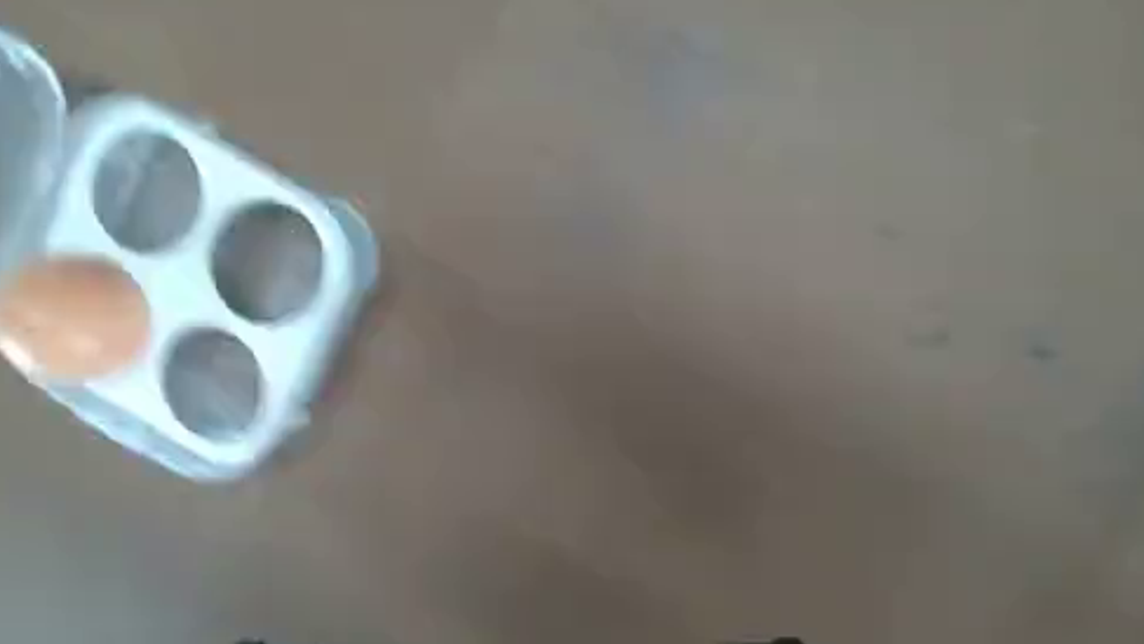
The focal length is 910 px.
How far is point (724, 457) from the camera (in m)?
0.311
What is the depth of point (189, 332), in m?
0.300
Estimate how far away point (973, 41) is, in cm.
27.8
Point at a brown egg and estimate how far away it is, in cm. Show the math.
Position in the image: (69, 318)
Edge pixels: (68, 257), (68, 381)
Span in the image = 381 - 257 = 124 px
True span ≈ 4.0 cm
Depth = focal length × true span / span in the image = 910 × 4.0 / 124 = 29.4 cm
